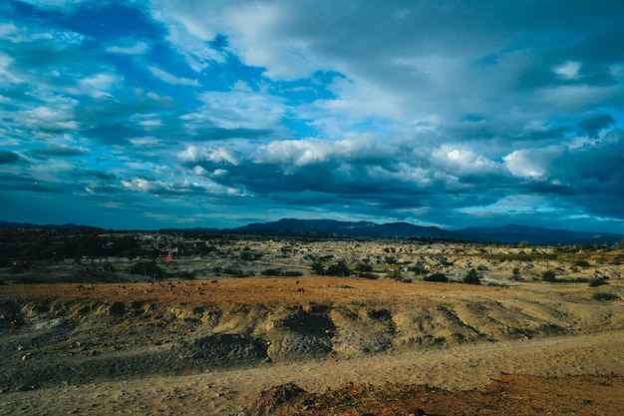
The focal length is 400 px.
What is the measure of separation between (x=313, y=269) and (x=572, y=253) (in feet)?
190

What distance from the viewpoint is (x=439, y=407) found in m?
9.71

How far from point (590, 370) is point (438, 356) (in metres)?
5.18

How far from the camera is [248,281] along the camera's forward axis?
100 feet

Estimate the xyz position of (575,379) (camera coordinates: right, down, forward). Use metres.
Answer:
(8.50, 5.53, 12.88)

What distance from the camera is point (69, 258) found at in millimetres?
49312

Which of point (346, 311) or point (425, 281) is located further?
point (425, 281)

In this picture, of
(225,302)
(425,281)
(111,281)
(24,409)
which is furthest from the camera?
(425,281)

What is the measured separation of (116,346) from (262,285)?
46.5ft

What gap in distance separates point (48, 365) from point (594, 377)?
1735 centimetres

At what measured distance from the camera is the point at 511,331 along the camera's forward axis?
62.7 feet

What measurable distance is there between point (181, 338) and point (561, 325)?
1901 cm

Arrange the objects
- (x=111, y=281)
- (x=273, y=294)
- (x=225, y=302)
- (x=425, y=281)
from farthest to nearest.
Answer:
(x=425, y=281) > (x=111, y=281) > (x=273, y=294) > (x=225, y=302)

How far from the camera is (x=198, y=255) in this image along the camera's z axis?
55.4 m

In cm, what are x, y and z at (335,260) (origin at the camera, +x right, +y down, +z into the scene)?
(345, 778, 5875)

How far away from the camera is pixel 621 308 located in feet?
79.5

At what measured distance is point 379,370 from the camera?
13305 millimetres

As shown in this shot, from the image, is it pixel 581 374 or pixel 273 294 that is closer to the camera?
pixel 581 374

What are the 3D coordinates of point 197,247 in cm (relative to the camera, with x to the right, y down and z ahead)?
(-1982, 692, 6931)

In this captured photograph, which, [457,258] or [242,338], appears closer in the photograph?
[242,338]

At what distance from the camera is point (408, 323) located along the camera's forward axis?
1848 cm

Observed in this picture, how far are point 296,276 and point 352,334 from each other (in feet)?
75.2

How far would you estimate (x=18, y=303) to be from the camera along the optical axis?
55.9ft
